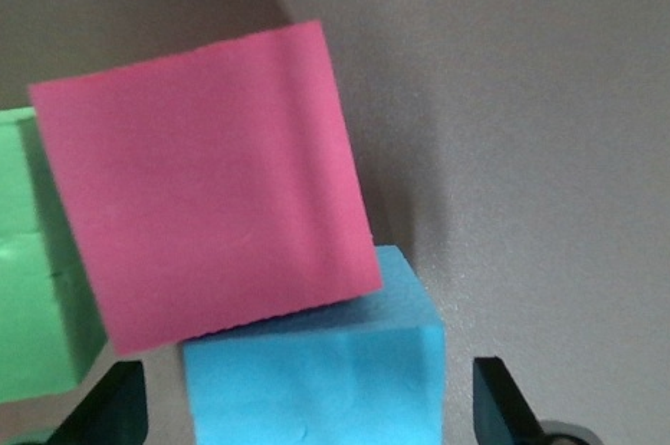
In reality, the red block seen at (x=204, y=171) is 55mm wide.
